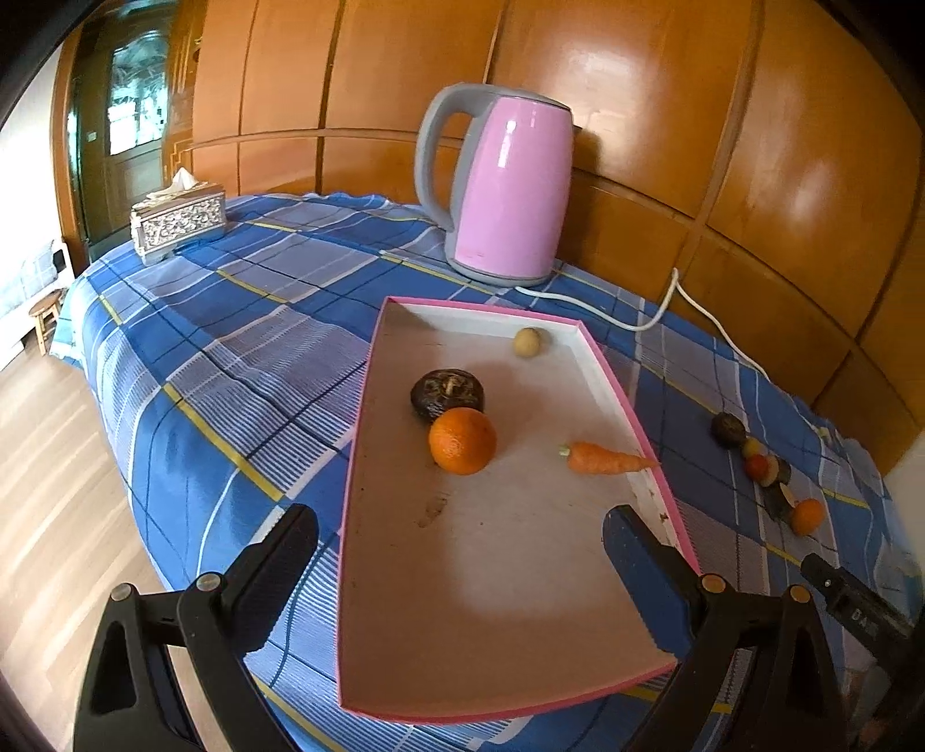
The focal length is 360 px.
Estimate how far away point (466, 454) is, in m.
0.19
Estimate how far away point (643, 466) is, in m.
0.21
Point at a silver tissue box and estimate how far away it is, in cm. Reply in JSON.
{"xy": [178, 222], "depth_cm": 37.0}
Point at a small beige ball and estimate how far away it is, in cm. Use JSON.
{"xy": [528, 341], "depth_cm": 29.9}
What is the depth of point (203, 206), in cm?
39.1
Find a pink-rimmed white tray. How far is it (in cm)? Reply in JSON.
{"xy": [613, 387], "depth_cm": 26.0}
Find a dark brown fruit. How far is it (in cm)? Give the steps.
Pixel: (447, 393)
Edge pixels: (411, 402), (481, 385)
Size in the image = √((481 − 411)² + (402 − 385)²) = 72 px
Physical size ≈ 4.8 cm
Depth = focal length × physical size ÷ size in the image = 360 × 4.8 ÷ 72 = 24.0 cm
